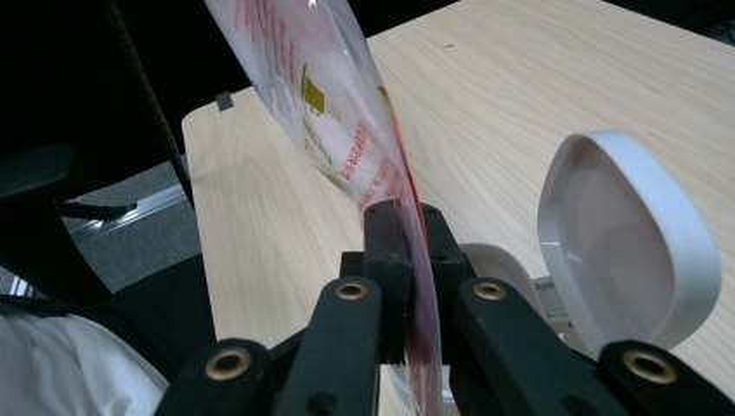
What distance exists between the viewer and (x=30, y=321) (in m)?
0.36

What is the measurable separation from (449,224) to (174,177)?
1.35 meters

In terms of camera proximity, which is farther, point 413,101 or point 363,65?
point 413,101

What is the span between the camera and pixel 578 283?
15.8 centimetres

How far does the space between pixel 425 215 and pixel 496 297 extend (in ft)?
0.14

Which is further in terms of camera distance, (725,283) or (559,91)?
(559,91)

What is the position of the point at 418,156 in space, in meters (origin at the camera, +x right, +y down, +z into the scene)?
(0.053, -0.053, 0.391)

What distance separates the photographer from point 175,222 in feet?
4.20

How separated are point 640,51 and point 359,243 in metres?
0.39

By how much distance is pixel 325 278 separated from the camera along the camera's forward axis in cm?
32.0

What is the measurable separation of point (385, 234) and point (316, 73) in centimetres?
6.6

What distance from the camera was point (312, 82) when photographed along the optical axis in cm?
13.4

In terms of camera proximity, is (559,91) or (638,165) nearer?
(638,165)

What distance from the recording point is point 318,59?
0.12 m

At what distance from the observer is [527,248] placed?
0.30 meters

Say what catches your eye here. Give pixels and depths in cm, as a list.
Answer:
- pouch (304,78): 13.8 cm

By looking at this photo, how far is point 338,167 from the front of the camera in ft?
0.54

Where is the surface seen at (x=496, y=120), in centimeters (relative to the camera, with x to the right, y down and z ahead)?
(13.9, -9.3, 40.2)
